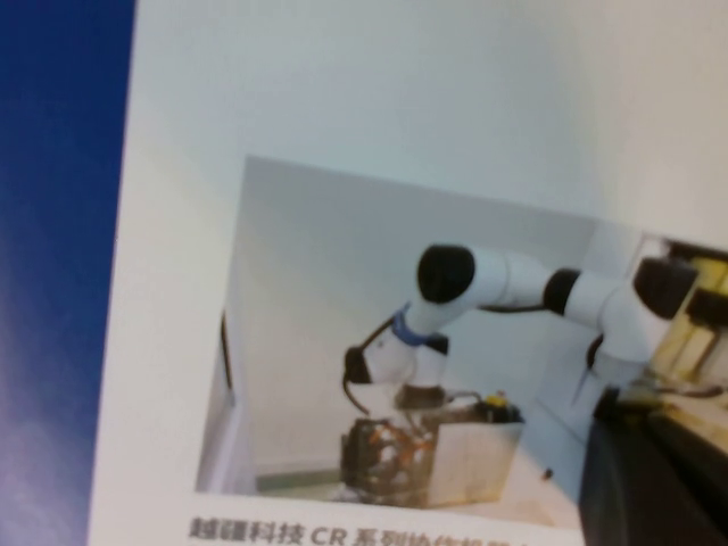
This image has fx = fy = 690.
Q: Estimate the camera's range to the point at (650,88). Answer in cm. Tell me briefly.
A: Depth: 11.2 cm.
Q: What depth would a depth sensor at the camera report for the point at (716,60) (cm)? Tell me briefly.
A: I'd say 10.9 cm.
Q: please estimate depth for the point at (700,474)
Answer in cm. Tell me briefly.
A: Roughly 9.6 cm.
